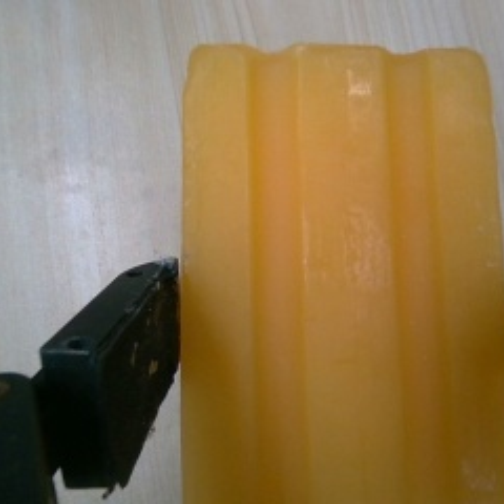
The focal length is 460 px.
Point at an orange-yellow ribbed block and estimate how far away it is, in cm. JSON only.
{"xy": [347, 370], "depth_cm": 9.8}
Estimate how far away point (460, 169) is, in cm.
10.4
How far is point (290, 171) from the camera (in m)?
0.103
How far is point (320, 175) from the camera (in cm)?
10.2
